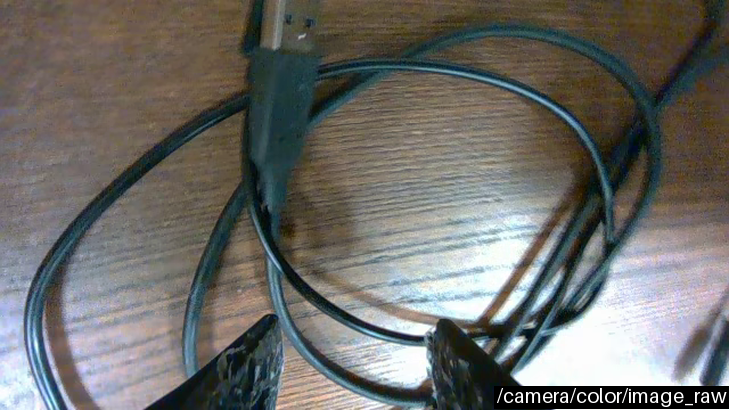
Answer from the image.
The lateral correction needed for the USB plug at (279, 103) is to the left.
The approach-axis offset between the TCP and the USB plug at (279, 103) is 13 millimeters.
